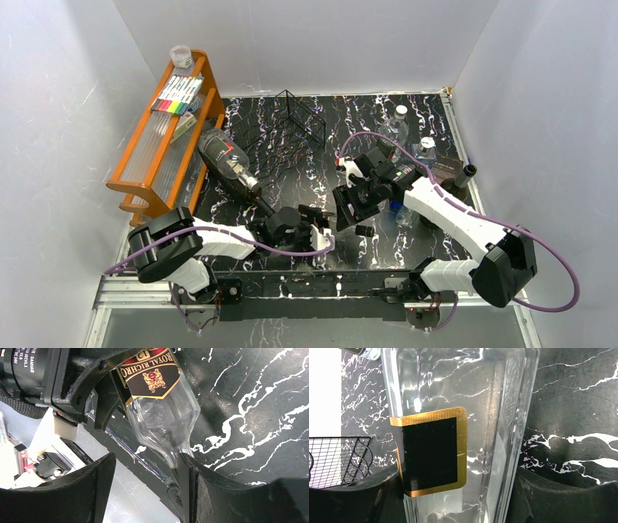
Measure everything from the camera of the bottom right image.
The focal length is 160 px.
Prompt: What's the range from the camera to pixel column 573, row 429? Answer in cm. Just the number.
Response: 12.6

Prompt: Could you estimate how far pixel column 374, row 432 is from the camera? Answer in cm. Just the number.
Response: 36.0

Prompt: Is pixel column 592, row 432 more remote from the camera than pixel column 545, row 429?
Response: no

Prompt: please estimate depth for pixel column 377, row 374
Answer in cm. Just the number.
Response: 35.7

